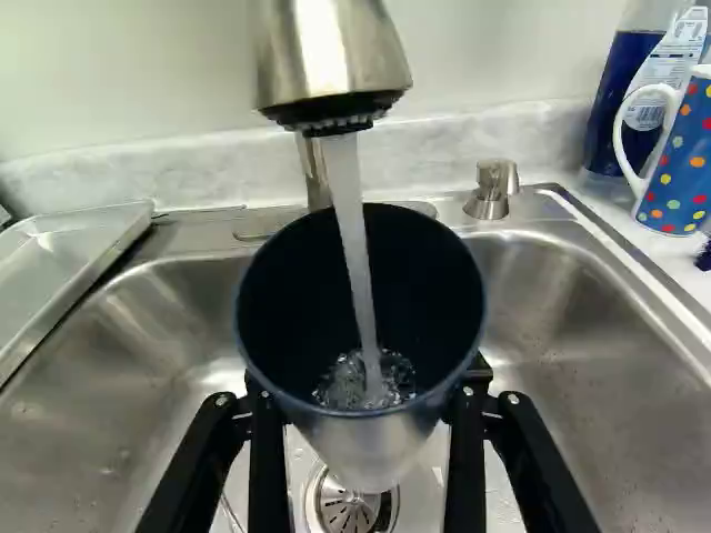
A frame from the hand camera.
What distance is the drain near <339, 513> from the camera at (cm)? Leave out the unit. 29.2
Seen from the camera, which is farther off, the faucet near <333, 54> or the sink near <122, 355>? sink
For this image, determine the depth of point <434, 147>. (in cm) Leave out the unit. 34.9
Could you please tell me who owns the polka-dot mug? The photo can't show that.
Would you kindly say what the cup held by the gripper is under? The cup is under the running faucet.
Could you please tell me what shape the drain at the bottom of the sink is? The drain is round.
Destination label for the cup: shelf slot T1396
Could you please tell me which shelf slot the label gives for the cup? Shelf slot T1396
